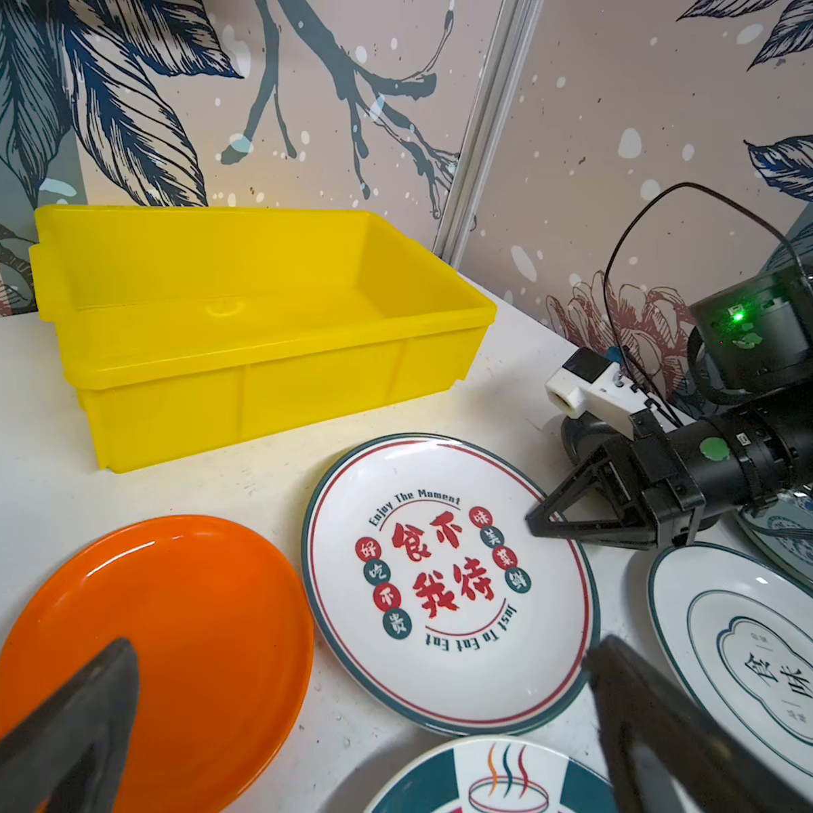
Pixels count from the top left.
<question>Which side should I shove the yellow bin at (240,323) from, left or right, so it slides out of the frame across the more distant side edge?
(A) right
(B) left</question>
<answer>(B) left</answer>
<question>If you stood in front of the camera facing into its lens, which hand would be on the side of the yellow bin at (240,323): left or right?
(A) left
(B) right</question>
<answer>(B) right</answer>
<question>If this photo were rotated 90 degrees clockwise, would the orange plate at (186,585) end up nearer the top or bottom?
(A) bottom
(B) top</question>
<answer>(B) top</answer>
